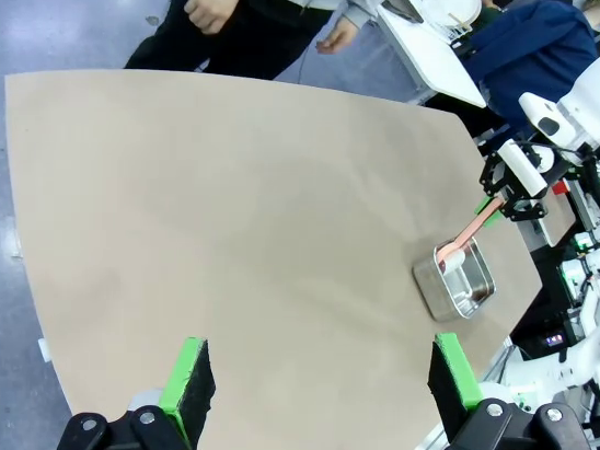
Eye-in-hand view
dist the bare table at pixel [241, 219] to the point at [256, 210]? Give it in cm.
2.8 cm
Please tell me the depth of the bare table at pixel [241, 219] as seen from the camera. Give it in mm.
465 mm
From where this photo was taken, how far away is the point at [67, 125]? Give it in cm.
36.8 cm
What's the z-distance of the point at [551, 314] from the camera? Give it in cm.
176.3 cm
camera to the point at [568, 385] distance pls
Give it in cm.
81.3 cm
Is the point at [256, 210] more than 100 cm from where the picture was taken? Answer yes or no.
No
